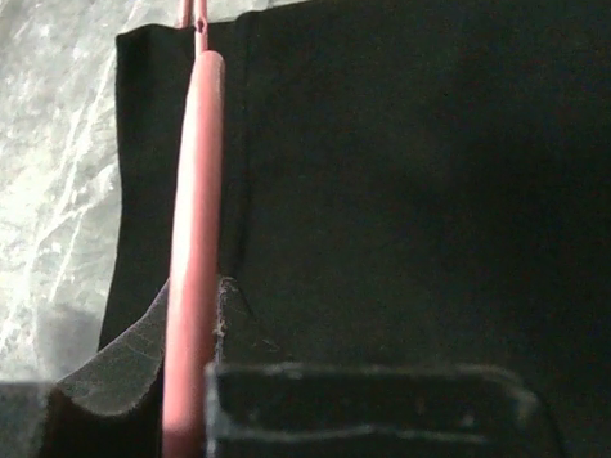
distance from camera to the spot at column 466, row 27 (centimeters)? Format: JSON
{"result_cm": 18.3}
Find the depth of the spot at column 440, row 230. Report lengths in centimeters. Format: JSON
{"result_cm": 18.6}
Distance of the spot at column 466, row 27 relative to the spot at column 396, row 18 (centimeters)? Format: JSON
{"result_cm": 2.5}
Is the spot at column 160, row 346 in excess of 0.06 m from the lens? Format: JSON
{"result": true}
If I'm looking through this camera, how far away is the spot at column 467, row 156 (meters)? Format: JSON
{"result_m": 0.182}
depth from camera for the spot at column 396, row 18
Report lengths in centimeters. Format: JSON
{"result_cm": 19.6}
